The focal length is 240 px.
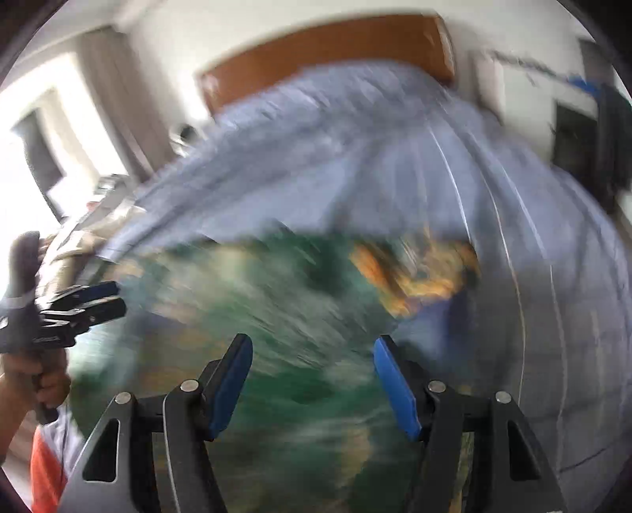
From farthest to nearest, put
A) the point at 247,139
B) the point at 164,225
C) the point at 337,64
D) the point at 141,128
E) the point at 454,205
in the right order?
the point at 141,128 → the point at 337,64 → the point at 247,139 → the point at 164,225 → the point at 454,205

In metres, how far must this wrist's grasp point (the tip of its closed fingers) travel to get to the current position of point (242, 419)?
0.083

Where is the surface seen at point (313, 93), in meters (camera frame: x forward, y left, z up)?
(1.004, 0.005, 0.913)

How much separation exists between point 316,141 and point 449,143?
31.4cm

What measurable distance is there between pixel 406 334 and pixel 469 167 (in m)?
0.295

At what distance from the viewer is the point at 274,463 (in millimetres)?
115

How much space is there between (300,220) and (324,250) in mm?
107

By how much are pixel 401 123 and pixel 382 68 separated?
0.760 meters

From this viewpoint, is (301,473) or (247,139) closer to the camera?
(301,473)

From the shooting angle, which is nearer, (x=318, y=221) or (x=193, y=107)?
(x=318, y=221)

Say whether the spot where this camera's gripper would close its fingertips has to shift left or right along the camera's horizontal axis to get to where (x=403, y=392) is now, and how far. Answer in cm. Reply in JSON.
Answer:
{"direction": "right", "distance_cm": 3.0}

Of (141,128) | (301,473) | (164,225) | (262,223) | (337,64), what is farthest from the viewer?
(141,128)

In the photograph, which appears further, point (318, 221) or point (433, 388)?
point (318, 221)

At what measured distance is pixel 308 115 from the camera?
32.82 inches

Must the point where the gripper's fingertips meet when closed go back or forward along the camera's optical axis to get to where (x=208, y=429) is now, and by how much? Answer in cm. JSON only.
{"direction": "back", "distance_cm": 7.1}

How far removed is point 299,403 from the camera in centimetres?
14.4

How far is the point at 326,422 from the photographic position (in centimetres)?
13.1

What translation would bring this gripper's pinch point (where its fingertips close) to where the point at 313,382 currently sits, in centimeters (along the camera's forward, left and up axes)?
(2.5, 0.2, -3.8)

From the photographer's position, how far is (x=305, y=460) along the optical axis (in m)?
0.114

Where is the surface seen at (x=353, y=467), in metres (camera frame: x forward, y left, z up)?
(0.105, -0.022, -0.111)

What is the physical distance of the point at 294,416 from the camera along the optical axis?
0.138 meters

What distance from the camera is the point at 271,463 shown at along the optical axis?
115mm

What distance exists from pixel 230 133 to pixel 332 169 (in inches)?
35.26

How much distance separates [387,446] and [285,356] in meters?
0.096

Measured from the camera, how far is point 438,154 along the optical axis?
34.8 cm

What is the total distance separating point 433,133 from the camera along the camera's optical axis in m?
0.427

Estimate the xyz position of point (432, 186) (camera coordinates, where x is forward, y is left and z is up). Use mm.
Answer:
(287, -159, 115)
